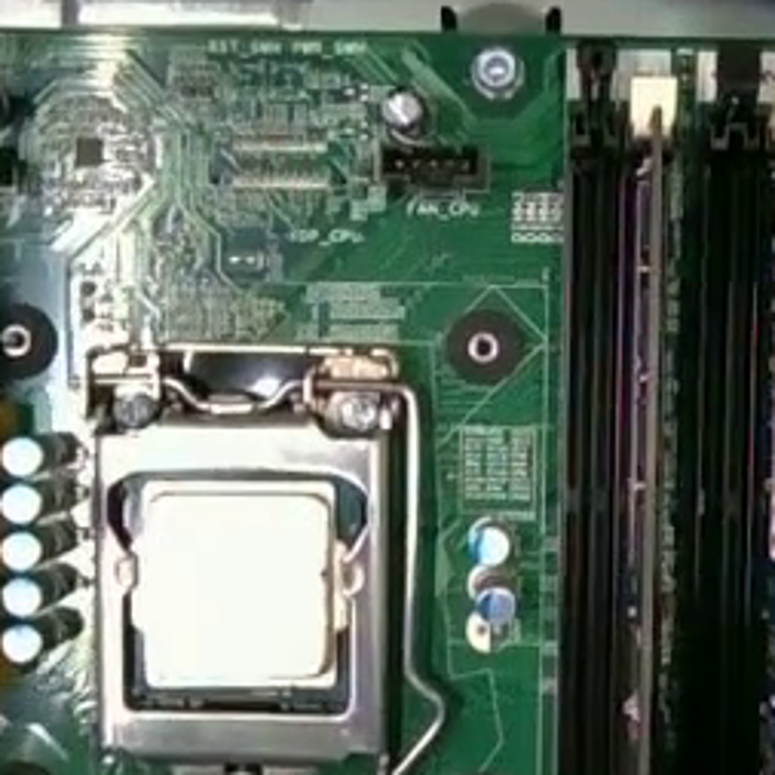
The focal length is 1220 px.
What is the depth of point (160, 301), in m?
0.194
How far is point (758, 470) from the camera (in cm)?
18.5
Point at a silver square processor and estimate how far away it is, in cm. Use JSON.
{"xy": [234, 604], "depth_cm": 19.1}
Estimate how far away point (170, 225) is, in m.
0.194
